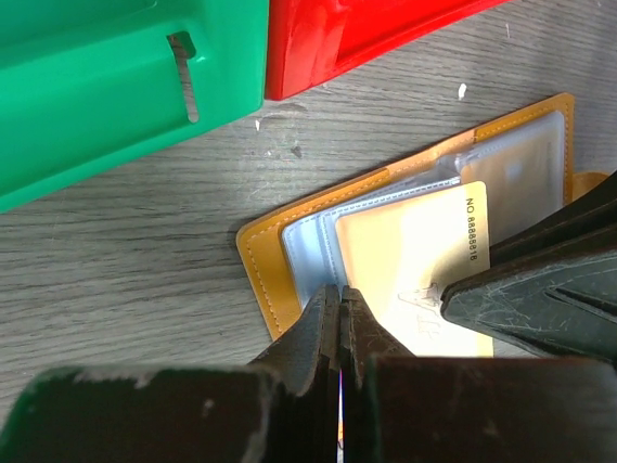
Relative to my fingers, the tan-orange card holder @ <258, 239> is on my left.
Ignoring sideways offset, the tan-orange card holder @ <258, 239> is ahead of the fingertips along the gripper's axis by 0.6cm.
